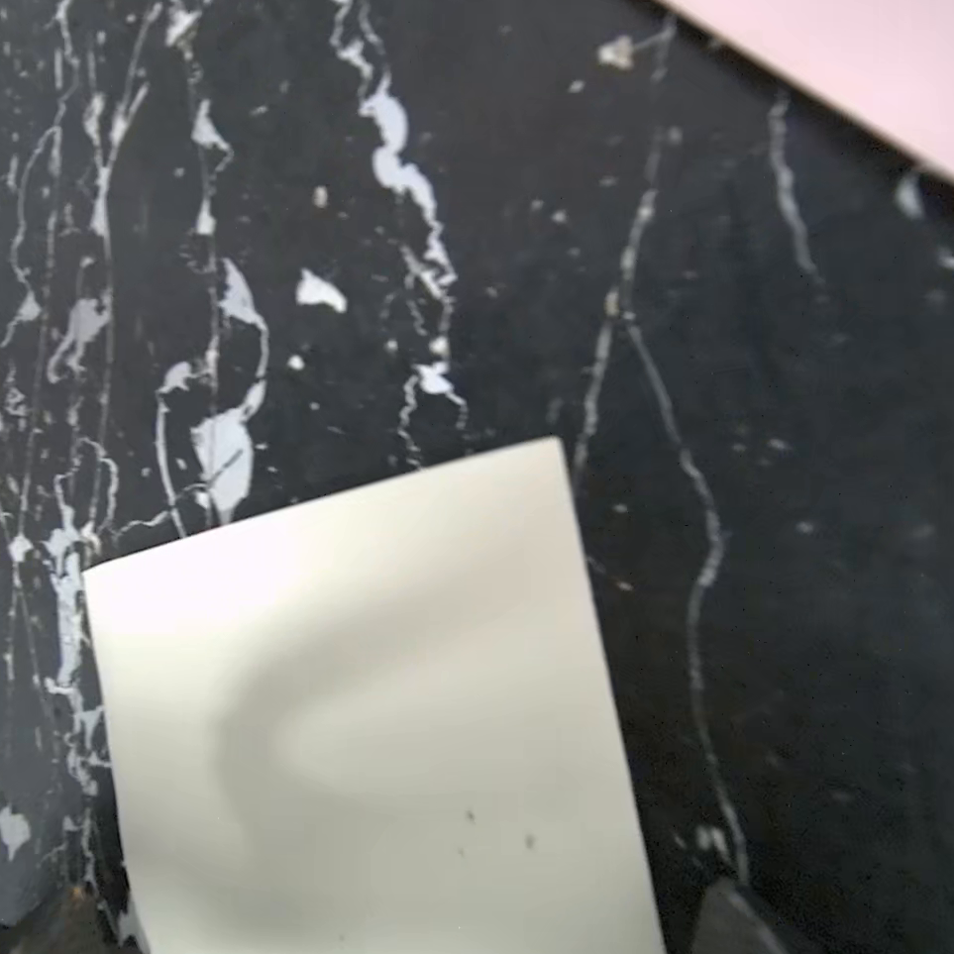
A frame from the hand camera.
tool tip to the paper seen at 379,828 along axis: 20 mm
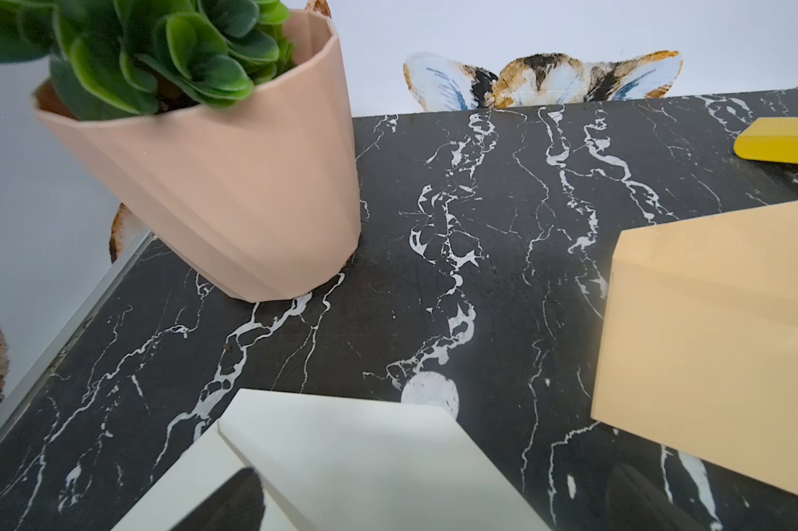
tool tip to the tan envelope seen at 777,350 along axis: 87 mm
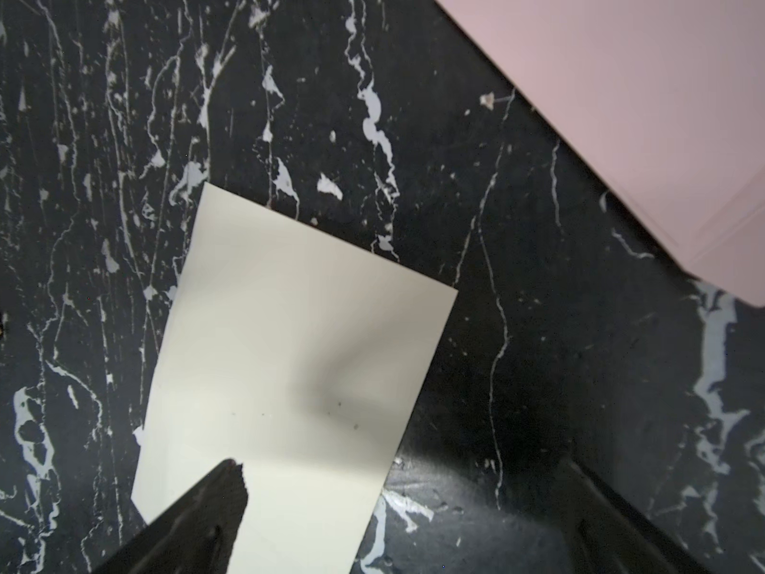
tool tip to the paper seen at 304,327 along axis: 42 mm
